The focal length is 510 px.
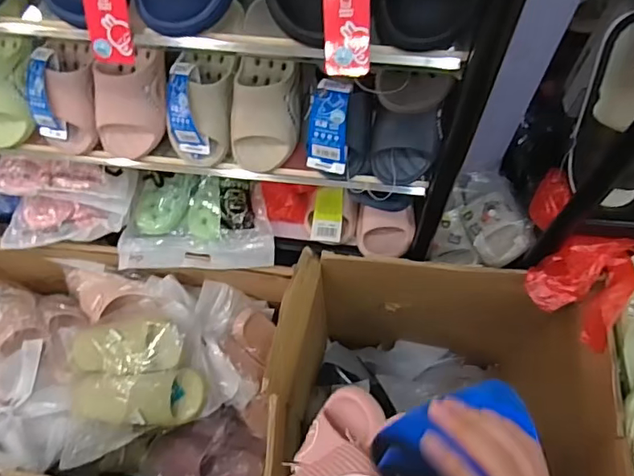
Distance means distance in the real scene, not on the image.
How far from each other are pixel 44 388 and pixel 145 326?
0.246 m

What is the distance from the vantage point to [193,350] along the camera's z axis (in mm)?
1009

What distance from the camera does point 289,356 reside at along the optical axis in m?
0.803

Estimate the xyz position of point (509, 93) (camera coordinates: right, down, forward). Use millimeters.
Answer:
(340, -255, 885)

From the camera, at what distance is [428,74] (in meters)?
0.672

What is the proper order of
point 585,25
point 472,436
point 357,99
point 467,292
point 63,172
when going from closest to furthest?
point 472,436 → point 357,99 → point 585,25 → point 63,172 → point 467,292

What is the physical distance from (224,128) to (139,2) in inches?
9.62

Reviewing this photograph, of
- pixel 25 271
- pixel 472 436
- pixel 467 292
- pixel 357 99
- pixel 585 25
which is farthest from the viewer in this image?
pixel 25 271

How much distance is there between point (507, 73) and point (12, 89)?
31.44 inches

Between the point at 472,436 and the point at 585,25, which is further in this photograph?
the point at 585,25

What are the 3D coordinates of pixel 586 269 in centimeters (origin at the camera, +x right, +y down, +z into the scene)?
(39.5, 4.6, 73.1)

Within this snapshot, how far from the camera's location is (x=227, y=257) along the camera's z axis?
0.990 m

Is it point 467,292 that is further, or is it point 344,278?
point 344,278

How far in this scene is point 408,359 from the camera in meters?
1.388

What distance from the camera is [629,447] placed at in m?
0.669

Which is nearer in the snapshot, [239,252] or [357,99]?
[357,99]

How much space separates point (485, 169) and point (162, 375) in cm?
77.1

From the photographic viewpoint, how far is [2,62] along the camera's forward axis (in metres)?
0.802

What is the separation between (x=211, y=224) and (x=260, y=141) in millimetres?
291

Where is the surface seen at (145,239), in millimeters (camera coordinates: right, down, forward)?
(-339, 2, 1011)

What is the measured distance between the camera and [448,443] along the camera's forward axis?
32.2 cm

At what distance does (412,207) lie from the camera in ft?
3.036

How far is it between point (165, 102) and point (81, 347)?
23.35 inches
